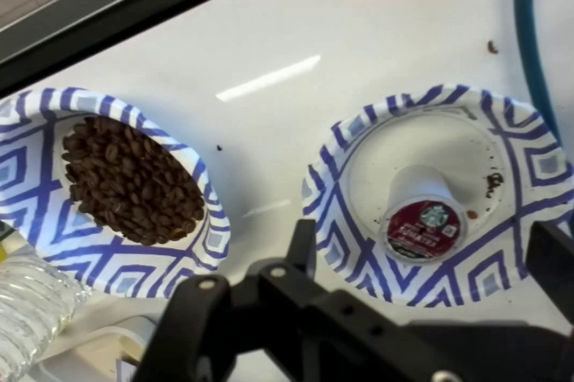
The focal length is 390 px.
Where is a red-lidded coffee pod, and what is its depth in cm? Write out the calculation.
Pixel: (423, 229)
Edge pixels: (415, 263), (438, 171)
Span in pixels = sqrt((438 - 415)**2 + (263 - 171)**2) = 95 px
Physical span ~ 5.7 cm
Distance from the camera = focal length * physical span / span in pixels = 390 * 5.7 / 95 = 23.4 cm
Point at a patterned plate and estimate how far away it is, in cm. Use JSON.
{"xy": [457, 129], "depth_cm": 23.2}
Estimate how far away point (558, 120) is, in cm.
22.6
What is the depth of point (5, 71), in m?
0.252
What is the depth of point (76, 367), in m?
0.393
